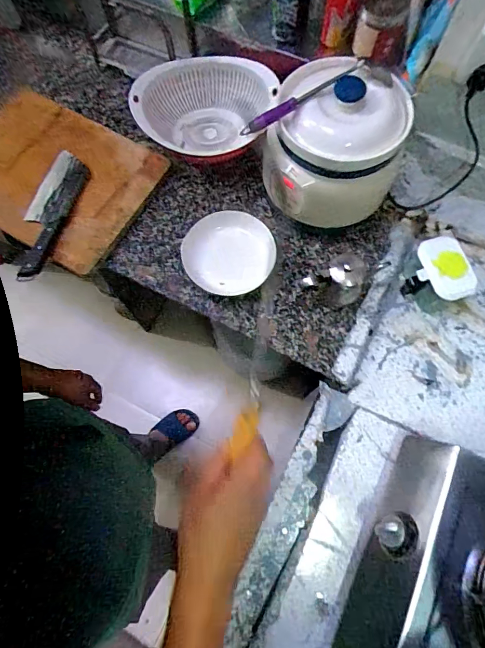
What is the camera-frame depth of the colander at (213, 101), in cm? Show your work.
Edge pixels: (128, 102), (277, 102)
Actual span across the line of sight ≈ 30.2 cm
Apparent span = 277 − 128 = 149 px
Focal length ≈ 400 px
Depth = focal length × actual span / apparent span = 400 × 30.2 / 149 = 81.1 cm
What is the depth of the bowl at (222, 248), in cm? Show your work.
Edge pixels: (180, 253), (276, 253)
Actual span across the line of sight ≈ 18.1 cm
Apparent span = 276 − 180 = 96 px
Depth = focal length × actual span / apparent span = 400 × 18.1 / 96 = 75.4 cm
